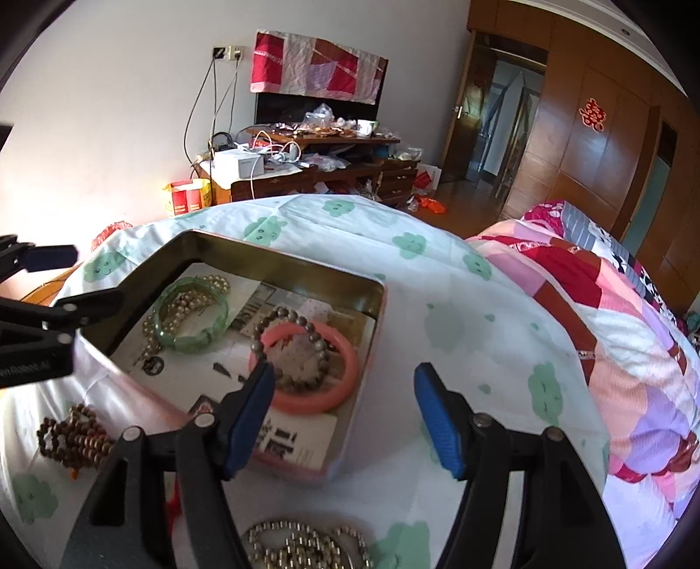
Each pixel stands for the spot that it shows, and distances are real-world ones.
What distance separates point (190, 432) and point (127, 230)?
1.171 ft

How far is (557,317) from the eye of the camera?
0.344 metres

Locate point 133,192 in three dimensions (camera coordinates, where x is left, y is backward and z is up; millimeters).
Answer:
(1079, -999, 547)

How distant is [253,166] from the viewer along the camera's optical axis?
94.7 centimetres

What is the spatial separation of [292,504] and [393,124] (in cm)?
238.8

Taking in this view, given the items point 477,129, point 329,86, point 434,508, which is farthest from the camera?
point 477,129

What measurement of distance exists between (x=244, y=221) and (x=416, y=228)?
0.788ft

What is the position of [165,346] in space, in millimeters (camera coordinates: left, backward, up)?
(141, -179, -39)

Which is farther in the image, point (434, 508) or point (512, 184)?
point (512, 184)

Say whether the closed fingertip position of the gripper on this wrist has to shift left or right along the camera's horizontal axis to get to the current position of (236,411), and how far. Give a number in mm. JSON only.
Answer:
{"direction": "left", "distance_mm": 34}

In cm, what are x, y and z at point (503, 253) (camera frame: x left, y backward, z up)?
(-33.2, -47.4, 9.1)

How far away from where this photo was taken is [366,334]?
0.218 m

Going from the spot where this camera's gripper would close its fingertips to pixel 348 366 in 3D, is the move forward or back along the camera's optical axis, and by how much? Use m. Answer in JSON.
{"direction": "forward", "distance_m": 0.060}

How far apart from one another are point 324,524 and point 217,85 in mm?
1583

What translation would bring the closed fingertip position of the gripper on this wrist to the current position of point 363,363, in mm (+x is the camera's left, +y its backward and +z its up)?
(-15, -68, -12)

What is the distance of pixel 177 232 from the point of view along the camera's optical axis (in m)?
0.282

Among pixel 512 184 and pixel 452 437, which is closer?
pixel 452 437

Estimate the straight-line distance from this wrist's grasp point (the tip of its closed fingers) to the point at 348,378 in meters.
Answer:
0.054

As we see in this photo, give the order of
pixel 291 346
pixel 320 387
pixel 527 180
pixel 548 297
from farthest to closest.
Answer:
pixel 527 180 → pixel 548 297 → pixel 291 346 → pixel 320 387

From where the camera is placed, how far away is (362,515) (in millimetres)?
118

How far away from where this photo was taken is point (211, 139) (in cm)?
107.9

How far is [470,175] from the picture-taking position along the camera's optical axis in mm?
3445

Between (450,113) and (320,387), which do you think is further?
(450,113)

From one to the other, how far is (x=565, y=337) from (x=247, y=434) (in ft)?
1.158

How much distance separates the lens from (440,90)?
193.4cm

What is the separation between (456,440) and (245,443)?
64mm

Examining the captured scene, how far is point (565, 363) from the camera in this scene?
0.210 metres
